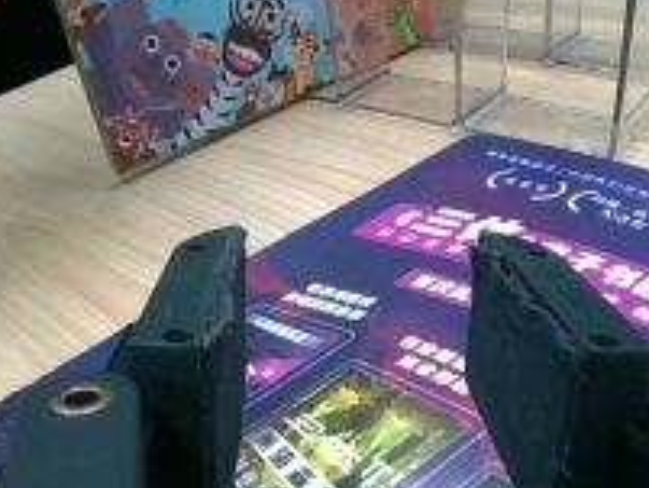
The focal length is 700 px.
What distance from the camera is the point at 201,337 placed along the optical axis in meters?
0.076

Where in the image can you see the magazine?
(624,302)

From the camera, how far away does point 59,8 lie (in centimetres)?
32.7

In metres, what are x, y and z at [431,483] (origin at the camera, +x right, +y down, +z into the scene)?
(0.022, 0.050, 0.146)

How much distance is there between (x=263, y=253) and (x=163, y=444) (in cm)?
16.8

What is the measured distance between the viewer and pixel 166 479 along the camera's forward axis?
0.078 m

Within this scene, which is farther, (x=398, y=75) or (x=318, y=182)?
(x=398, y=75)

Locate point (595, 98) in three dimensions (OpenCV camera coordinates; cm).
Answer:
(14.6, -7.8, 38.4)

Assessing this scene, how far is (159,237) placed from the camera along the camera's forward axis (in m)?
0.328

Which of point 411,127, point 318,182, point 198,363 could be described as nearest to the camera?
point 198,363

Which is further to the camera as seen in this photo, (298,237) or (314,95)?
(314,95)

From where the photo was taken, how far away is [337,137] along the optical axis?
389 mm

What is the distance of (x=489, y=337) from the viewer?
0.332ft

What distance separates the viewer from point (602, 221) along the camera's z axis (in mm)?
216

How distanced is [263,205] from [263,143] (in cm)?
6.6

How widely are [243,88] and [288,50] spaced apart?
3.9 centimetres

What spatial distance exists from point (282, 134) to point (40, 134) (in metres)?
0.169

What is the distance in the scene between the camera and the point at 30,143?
441 millimetres
